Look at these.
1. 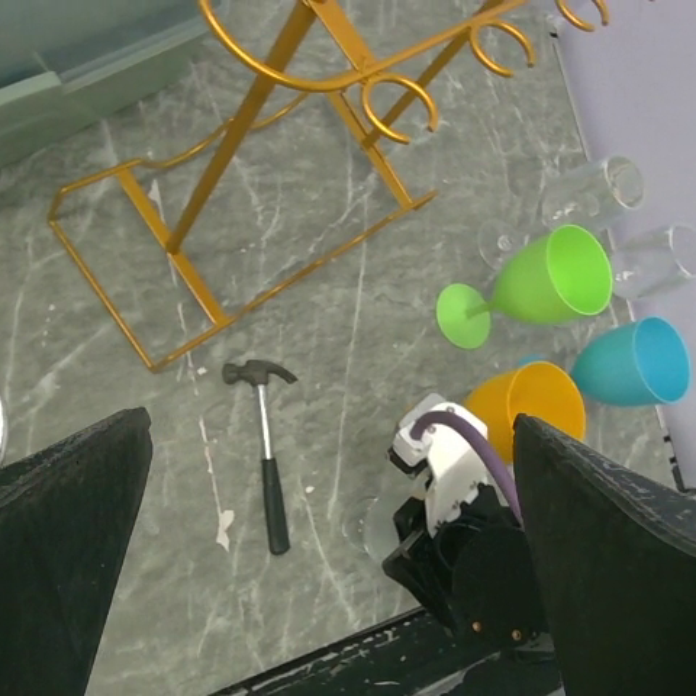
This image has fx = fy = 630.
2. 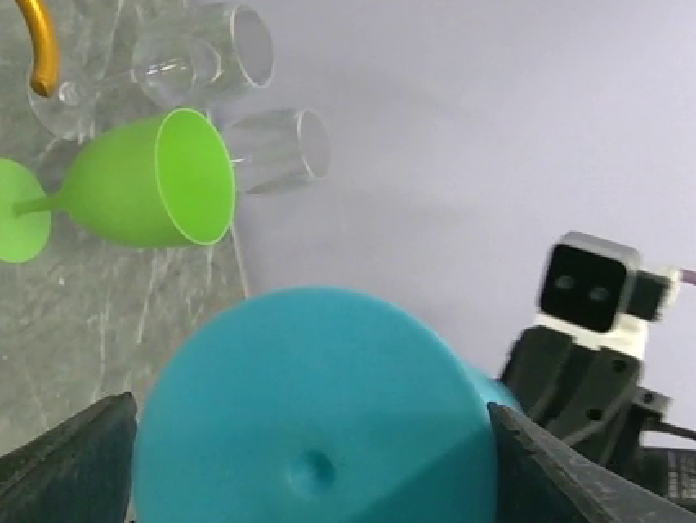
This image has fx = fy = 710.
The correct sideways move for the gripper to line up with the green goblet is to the left.
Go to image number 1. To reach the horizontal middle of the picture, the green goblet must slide left.
